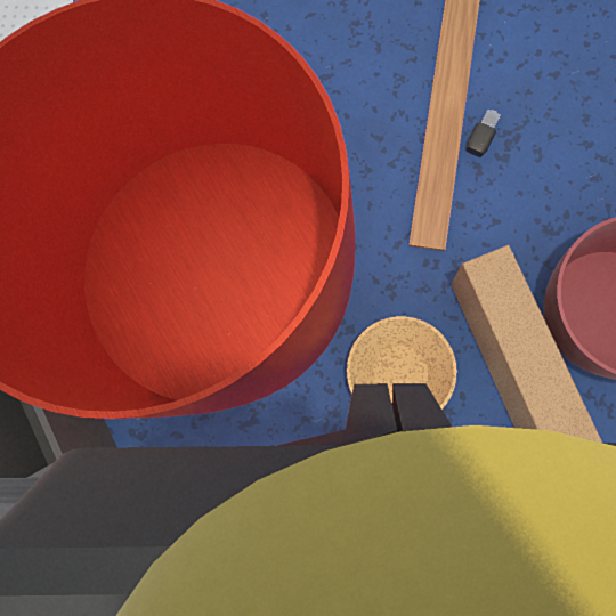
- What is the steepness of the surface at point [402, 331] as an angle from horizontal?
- 55°.
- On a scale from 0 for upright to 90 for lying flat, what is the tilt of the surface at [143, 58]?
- 1°.
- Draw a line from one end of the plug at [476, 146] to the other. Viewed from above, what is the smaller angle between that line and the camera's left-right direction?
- 63°.
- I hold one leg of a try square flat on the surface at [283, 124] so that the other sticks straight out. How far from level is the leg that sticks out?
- 3°.
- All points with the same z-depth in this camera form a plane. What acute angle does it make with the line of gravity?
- 77°.
